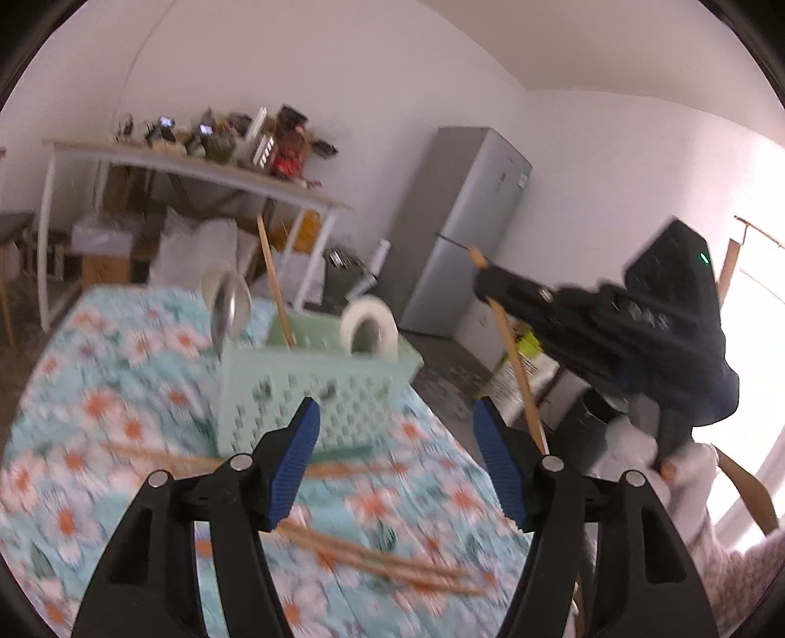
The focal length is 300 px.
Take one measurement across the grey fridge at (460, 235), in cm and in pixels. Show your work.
Actual span ≈ 79.8 cm
Edge pixels: (401, 206), (494, 252)
Span in the image = sqrt((494 - 401)^2 + (252 - 206)^2) = 104 px
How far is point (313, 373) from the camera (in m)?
0.22
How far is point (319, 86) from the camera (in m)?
1.53
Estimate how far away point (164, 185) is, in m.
1.34
